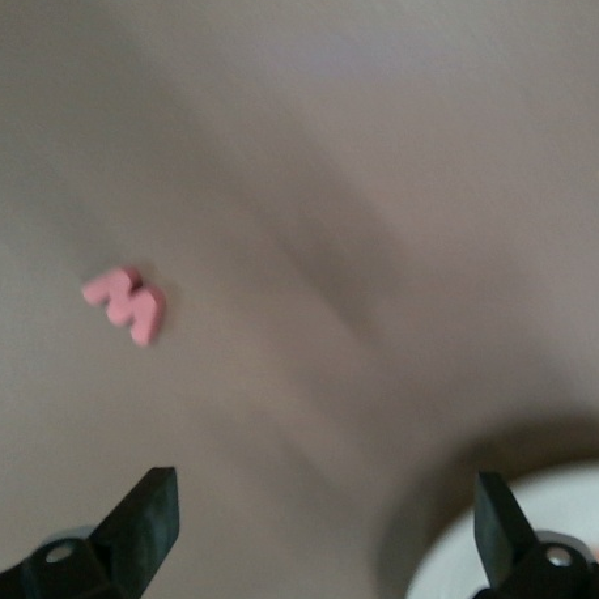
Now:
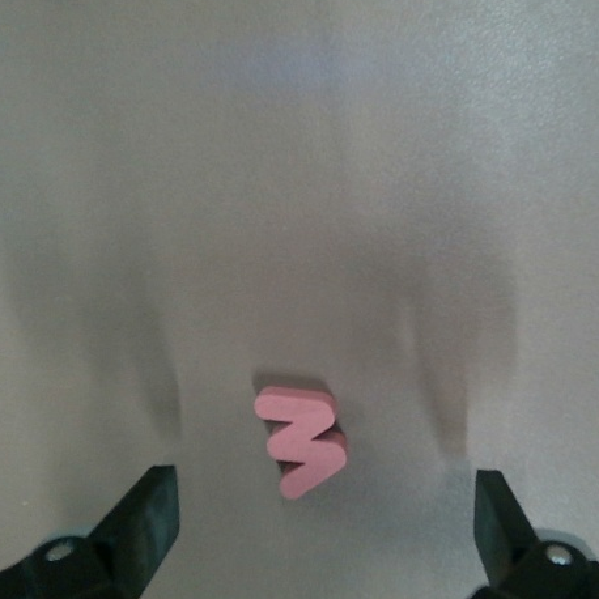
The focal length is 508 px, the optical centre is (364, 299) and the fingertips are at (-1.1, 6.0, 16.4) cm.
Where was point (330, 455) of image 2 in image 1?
[146, 303]
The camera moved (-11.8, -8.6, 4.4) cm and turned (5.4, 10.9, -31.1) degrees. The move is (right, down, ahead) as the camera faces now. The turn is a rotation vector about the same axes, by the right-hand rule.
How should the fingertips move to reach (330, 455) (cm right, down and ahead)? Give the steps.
Same point in image 1: (146, 303)
Lens distortion: small
Corrected for the turn = (146, 303) rotated by (-5.4, -10.9, 31.1) degrees = (47, 200)
Shift in x = 47 - 330 = -283 px
Pixels from centre = 47 - 364 = -317 px
Depth = (focal length * move right - pixels from centre * move ahead) / shift = (508 * (-11.8) - (-317) * 4.4) / (-283) = (-5994.4 - (-1394.8)) / (-283) = -4599.6 / (-283) = 16.3 cm
Right of the camera = (x - centre x) * depth / focal length = (330 - 364) * 16.3 / 508 = -1.1 cm
Down from the camera = (y - centre y) * depth / focal length = (455 - 299) * 16.3 / 508 = 5.0 cm
Offset = (right, down, depth) - fingertips = (-1.1, 5.0, 16.3) - (-1.1, 6.0, 16.4) = (0.0, -1.0, -0.1) cm
Between the fingers? yes
